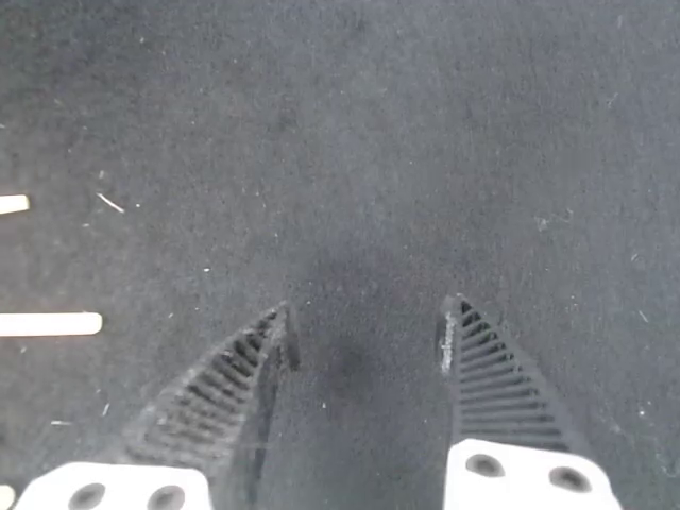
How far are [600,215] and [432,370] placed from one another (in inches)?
3.02

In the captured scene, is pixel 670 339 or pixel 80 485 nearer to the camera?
pixel 80 485

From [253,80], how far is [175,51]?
0.024 m

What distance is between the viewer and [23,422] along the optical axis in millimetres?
132

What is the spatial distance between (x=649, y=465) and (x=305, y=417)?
116mm

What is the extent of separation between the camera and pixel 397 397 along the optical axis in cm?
14.8

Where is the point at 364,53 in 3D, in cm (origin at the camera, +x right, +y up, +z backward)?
(1.0, 6.2, -15.3)

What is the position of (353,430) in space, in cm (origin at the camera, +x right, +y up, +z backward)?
(0.6, -5.5, -14.5)

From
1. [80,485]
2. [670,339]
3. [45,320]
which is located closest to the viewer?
[80,485]

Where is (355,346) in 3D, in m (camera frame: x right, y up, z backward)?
(0.007, -0.030, -0.147)

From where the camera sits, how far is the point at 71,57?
0.462ft

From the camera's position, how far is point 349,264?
0.148 m

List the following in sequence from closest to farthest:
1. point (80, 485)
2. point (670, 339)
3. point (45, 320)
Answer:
point (80, 485)
point (45, 320)
point (670, 339)

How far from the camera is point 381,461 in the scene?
0.478ft

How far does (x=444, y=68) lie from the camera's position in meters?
0.157

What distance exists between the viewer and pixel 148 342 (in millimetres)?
138

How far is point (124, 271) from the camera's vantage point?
13.9 centimetres

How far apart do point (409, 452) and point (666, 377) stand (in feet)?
0.299

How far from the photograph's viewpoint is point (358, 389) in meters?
0.146

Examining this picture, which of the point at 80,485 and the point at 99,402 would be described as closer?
the point at 80,485

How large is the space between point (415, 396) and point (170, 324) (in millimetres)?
77

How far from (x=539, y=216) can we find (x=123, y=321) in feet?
0.433
